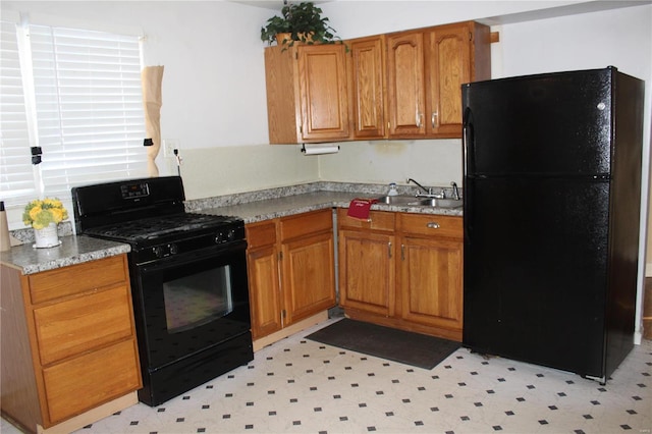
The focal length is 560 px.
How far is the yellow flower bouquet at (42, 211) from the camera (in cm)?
290.8
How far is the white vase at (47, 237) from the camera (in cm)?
294.7
